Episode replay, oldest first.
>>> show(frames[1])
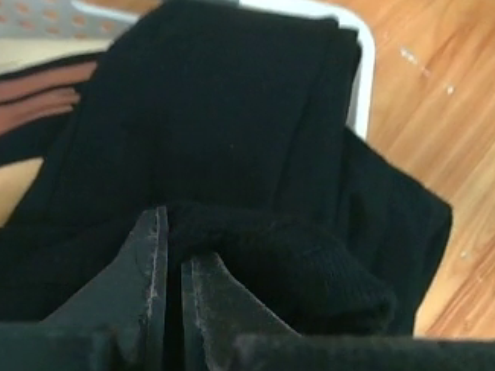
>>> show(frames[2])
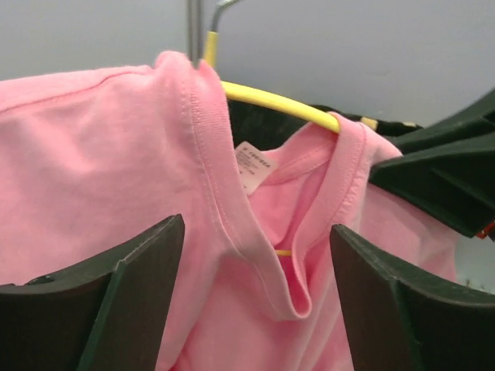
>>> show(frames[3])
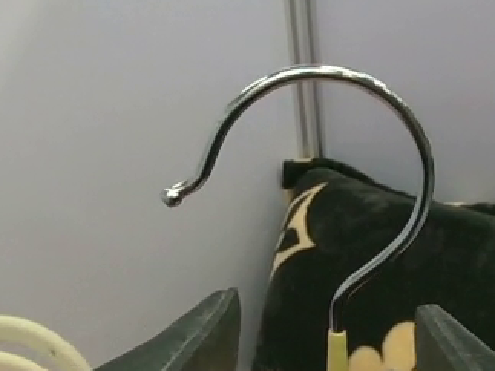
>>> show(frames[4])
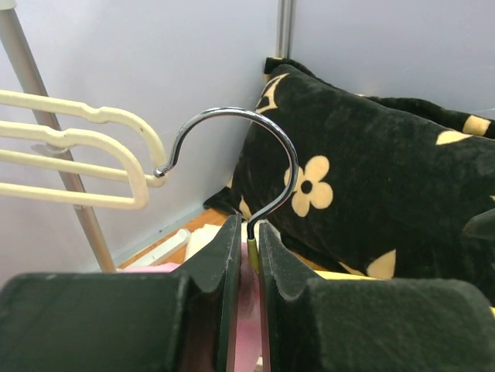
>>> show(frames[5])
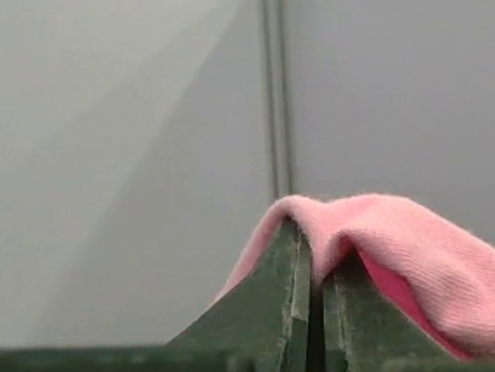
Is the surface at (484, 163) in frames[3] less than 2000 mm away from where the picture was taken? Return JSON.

{"value": true}

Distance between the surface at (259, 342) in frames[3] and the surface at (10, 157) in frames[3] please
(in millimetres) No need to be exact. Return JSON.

{"value_mm": 345}

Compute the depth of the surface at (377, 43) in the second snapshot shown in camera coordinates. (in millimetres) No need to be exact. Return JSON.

{"value_mm": 602}

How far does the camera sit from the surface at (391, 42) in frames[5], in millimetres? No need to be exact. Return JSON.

{"value_mm": 831}

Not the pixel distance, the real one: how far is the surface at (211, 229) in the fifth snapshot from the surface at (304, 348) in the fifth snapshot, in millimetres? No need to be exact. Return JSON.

{"value_mm": 813}

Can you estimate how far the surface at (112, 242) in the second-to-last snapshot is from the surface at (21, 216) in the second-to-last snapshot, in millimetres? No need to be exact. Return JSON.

{"value_mm": 196}

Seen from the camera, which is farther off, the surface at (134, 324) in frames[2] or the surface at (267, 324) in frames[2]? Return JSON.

{"value": "surface at (267, 324) in frames[2]"}

